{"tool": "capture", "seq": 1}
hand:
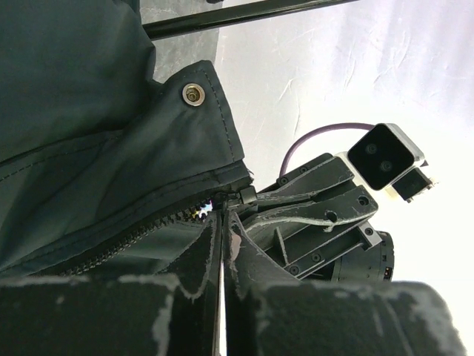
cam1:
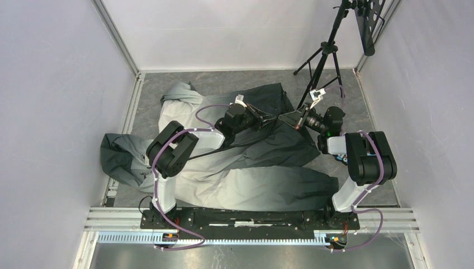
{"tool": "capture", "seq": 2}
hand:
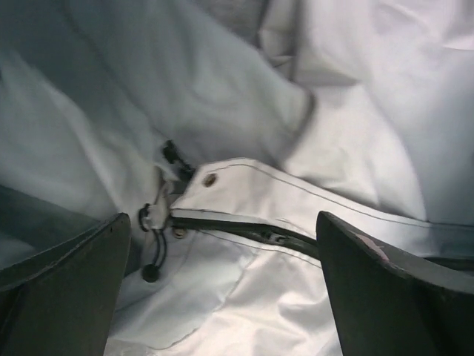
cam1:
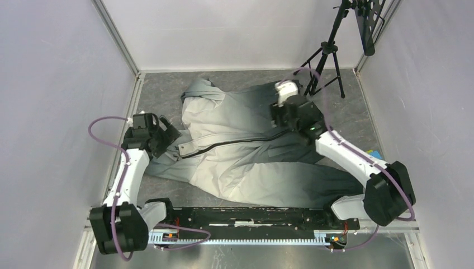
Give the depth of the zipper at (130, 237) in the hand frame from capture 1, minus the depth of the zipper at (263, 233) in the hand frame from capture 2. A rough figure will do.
-122 mm
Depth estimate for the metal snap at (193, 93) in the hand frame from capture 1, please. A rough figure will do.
151 mm
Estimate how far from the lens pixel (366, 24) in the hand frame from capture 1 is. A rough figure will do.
564 mm
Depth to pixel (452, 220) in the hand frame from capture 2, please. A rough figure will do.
417 mm
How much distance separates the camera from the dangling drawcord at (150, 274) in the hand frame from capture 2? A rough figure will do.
230 mm
